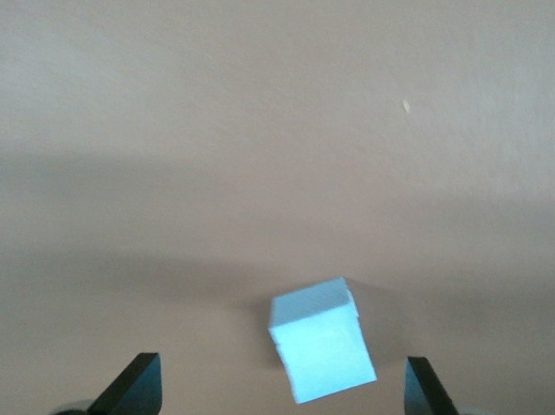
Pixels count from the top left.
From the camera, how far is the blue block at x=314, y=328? 270mm
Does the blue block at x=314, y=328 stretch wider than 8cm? No
